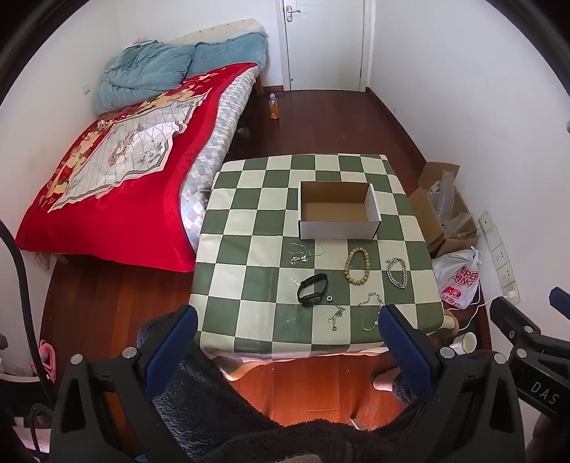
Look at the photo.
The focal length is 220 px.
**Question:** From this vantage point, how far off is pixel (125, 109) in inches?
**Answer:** 50.9

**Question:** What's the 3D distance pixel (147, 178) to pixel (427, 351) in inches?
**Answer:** 30.2

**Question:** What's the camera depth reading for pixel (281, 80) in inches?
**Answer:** 78.8

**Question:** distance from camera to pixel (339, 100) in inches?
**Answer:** 75.0

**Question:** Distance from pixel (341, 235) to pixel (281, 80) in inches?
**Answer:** 89.1

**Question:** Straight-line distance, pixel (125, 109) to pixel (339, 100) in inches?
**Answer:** 79.6

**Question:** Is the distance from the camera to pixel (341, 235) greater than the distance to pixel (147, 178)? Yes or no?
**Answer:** no

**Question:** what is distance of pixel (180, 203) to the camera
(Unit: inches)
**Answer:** 22.8

